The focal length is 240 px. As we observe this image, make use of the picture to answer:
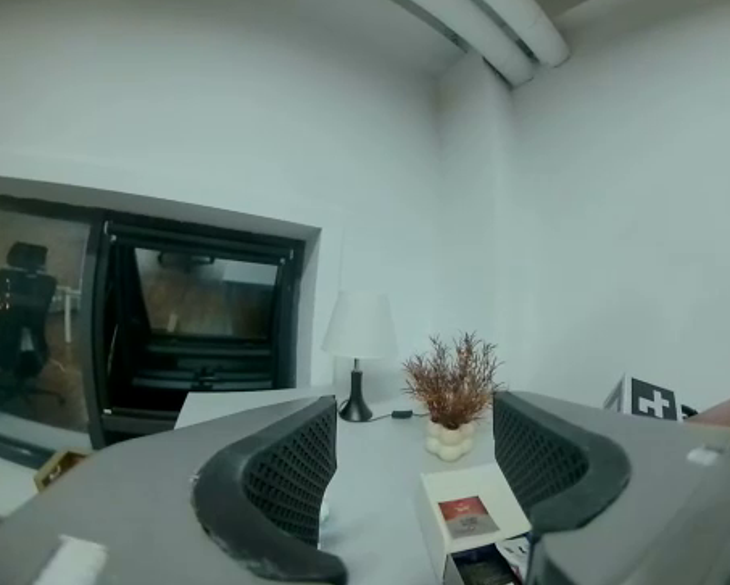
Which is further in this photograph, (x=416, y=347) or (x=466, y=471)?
(x=416, y=347)

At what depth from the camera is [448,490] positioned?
287mm

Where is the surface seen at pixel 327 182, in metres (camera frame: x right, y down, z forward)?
(-0.161, -0.442, 0.937)

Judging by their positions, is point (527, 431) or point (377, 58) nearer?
point (527, 431)

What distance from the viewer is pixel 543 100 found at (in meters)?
0.768

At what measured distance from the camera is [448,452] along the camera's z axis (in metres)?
0.446

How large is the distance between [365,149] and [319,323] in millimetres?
782

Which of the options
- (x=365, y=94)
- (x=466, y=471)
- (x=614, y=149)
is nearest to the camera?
(x=466, y=471)

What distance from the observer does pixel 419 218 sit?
1.111 metres

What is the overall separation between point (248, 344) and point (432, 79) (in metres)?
1.857

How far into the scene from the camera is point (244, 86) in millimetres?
758

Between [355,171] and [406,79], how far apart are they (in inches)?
29.69

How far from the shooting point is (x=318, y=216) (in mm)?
918

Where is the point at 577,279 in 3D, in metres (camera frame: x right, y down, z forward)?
(0.812, -0.033, 0.721)

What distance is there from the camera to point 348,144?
0.966 m

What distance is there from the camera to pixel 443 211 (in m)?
1.123

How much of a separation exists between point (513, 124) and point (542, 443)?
4.635 ft

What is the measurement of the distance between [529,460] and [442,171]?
1318mm

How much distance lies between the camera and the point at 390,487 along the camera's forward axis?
1.270 feet

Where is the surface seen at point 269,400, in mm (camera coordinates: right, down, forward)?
(-307, 343, 746)

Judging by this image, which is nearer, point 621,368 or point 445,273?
point 621,368

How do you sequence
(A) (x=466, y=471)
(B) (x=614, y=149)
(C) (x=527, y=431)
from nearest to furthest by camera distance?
(C) (x=527, y=431) < (A) (x=466, y=471) < (B) (x=614, y=149)

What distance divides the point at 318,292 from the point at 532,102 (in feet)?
4.541
